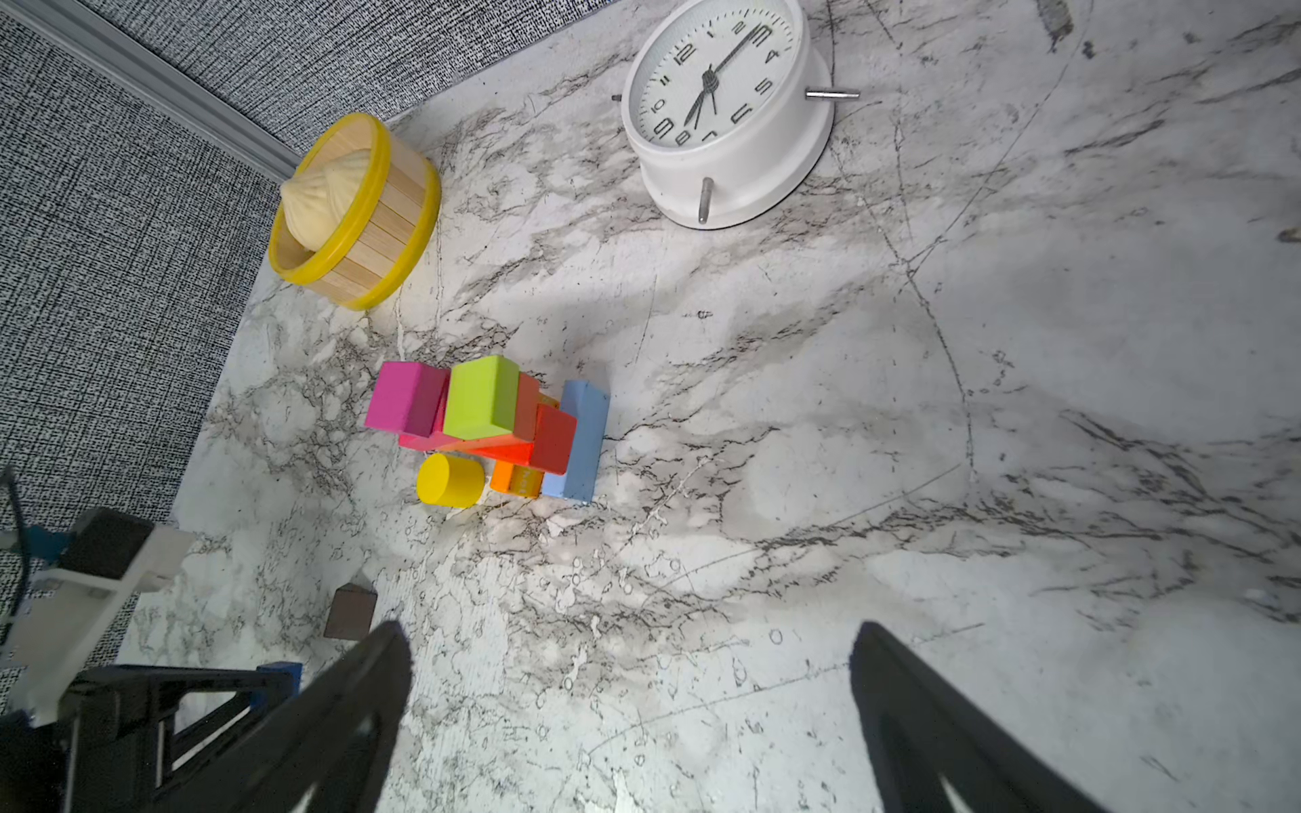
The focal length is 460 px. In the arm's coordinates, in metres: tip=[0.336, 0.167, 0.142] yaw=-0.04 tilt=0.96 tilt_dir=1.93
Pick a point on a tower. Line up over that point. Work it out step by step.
Tower: at (486, 428)
Going straight down, the gripper lands at: (770, 619)
Gap right in the picture ≈ -0.091 m
Gap up in the picture ≈ 0.071 m
Picture right, in the arm's axes = (cos(yaw), sin(yaw)) = (cos(-0.04), sin(-0.04)) = (0.999, -0.040)
Picture up, in the arm's axes = (-sin(yaw), cos(yaw)) = (0.040, 0.999)
Move = gap right * picture right + gap up * picture up = -0.091 * (0.999, -0.040) + 0.071 * (0.040, 0.999) = (-0.088, 0.075) m
Goal = tip + move = (0.336, 0.167) + (-0.088, 0.075) = (0.248, 0.242) m
Length of the move = sqrt((-0.088)^2 + 0.075^2) = 0.116 m
Lined up to begin with (within 0.02 m)? 0.116 >= 0.02, so no
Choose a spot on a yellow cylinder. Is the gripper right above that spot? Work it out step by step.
Yellow cylinder: at (452, 479)
Going straight down, the gripper lands at: (770, 619)
Gap right in the picture ≈ -0.179 m
Gap up in the picture ≈ 0.072 m
Picture right, in the arm's axes = (cos(yaw), sin(yaw)) = (cos(-0.04), sin(-0.04)) = (0.999, -0.040)
Picture up, in the arm's axes = (-sin(yaw), cos(yaw)) = (0.040, 0.999)
Move = gap right * picture right + gap up * picture up = -0.179 * (0.999, -0.040) + 0.072 * (0.040, 0.999) = (-0.176, 0.079) m
Goal = tip + move = (0.336, 0.167) + (-0.176, 0.079) = (0.160, 0.246) m
Length of the move = sqrt((-0.176)^2 + 0.079^2) = 0.193 m
Lined up (within 0.02 m)? 0.193 >= 0.02, so no
